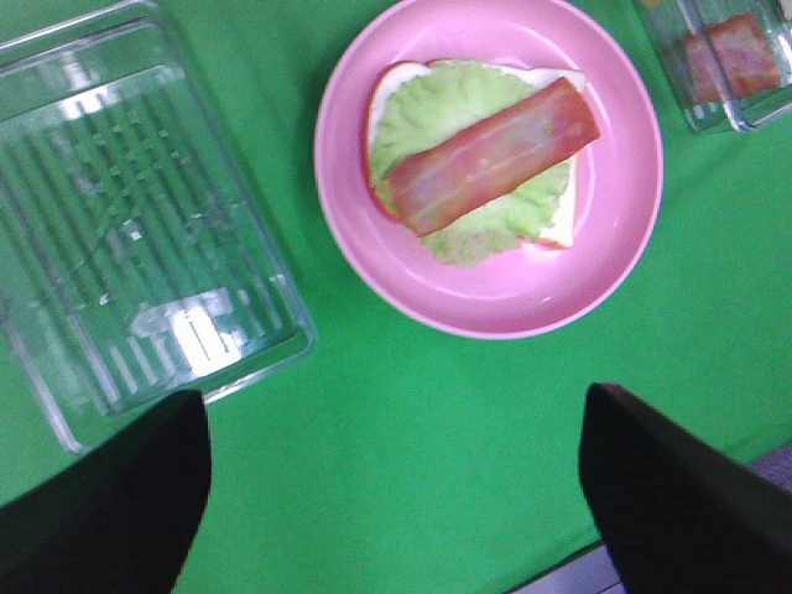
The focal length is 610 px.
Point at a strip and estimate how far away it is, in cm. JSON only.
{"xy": [438, 185], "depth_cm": 34.8}
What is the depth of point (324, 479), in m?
0.37
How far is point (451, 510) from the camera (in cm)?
38.7
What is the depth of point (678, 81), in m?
0.41
